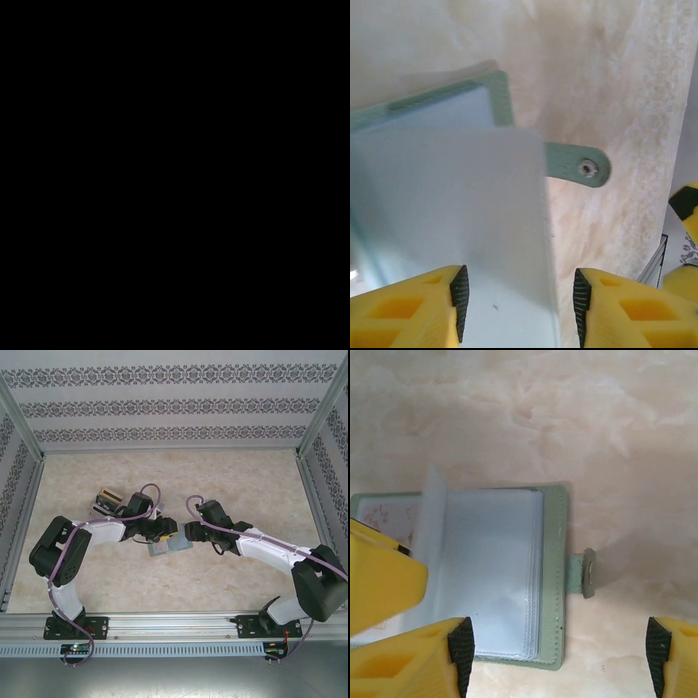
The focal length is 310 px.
approach-axis distance from the gripper tips to the card located at x=384, y=518: 11.8 cm
TCP lateral offset to the card located at x=384, y=518: Left by 11.9 cm
